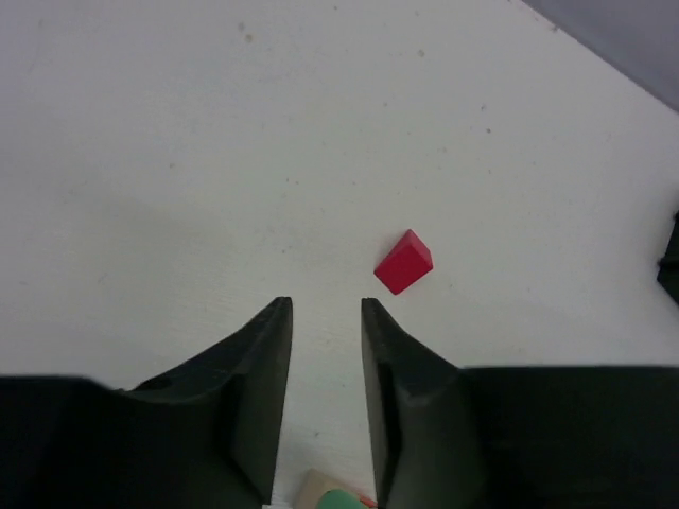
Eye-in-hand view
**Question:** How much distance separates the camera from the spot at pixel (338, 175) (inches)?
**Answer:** 14.0in.

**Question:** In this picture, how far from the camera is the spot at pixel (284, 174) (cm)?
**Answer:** 33.2cm.

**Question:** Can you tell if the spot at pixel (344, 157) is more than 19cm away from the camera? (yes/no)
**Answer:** Yes.

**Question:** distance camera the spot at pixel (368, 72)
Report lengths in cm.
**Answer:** 39.1cm.

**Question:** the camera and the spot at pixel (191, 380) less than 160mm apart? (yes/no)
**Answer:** Yes.

